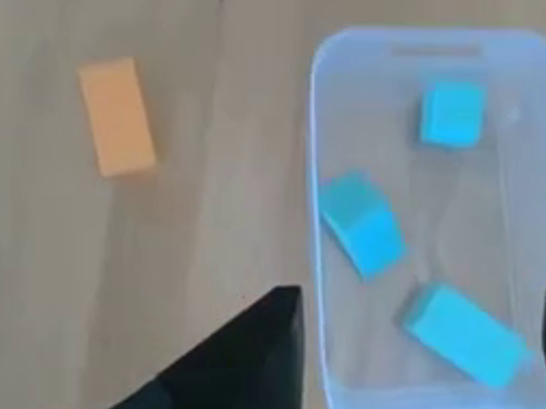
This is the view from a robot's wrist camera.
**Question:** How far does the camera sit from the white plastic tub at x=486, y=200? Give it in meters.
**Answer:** About 0.434 meters from the camera.

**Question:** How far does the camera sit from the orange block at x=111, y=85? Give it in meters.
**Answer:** About 0.393 meters from the camera.

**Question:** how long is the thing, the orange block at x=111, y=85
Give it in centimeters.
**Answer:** Approximately 6.3 centimeters.

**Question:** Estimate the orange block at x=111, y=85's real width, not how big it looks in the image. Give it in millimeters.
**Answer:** Just about 31 millimeters.

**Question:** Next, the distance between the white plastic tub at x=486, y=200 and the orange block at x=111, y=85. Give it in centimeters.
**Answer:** I'd say 23.2 centimeters.

